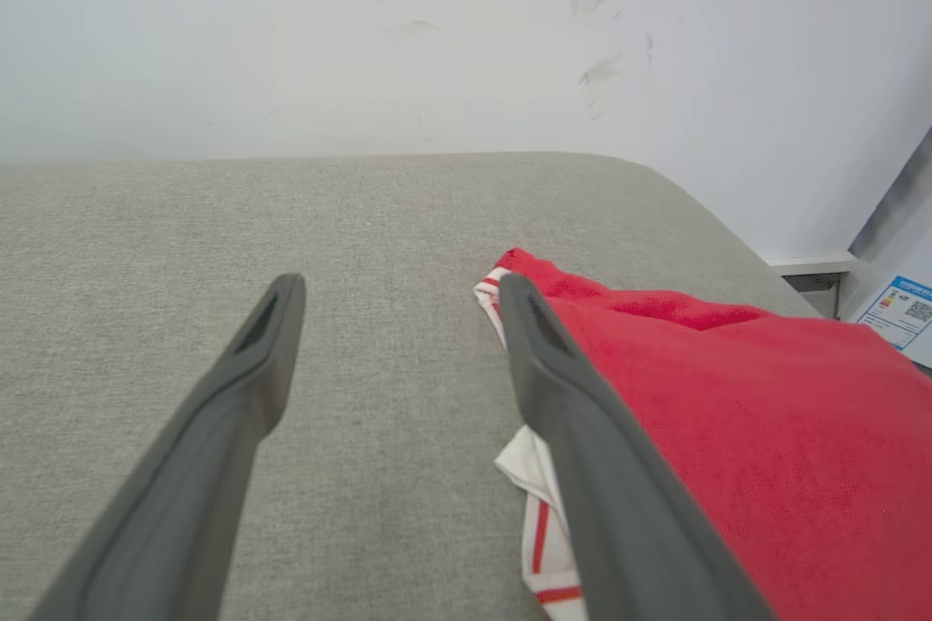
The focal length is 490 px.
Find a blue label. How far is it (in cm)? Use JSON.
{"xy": [909, 305], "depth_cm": 75.0}
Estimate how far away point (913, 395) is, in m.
0.187
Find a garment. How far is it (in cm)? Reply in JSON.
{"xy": [758, 406], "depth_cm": 17.7}
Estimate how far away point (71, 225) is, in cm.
30.2
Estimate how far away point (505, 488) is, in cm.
18.2
